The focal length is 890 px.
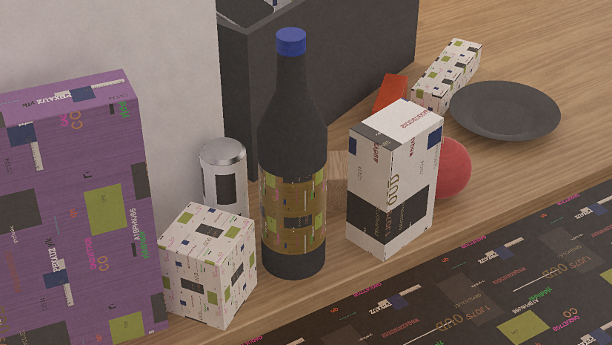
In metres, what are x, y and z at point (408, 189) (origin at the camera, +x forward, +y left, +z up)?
(1.029, -0.118, -0.020)

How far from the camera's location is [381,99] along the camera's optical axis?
1280mm

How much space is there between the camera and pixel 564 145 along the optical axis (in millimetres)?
1253

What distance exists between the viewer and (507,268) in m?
2.065

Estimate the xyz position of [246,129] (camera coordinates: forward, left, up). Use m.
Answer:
(1.139, 0.076, 0.055)

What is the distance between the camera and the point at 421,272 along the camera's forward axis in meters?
2.055

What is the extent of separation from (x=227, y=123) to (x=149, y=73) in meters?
0.235

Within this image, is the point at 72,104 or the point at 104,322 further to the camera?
the point at 104,322

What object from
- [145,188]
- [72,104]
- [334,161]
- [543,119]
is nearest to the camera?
[72,104]

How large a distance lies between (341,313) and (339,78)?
81.8 cm

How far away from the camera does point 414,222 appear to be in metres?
1.076

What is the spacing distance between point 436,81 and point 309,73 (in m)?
0.217

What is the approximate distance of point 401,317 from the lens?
194.4 cm

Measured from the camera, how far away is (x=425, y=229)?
1.106 metres

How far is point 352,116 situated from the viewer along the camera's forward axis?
1.309 metres

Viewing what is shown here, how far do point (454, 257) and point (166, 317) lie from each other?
123.4 centimetres

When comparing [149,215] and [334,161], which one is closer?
[149,215]

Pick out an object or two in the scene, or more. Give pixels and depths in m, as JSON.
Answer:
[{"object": "box", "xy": [447, 76], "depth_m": 1.320}, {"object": "plate", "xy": [504, 110], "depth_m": 1.314}, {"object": "can", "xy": [225, 176], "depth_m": 1.008}]
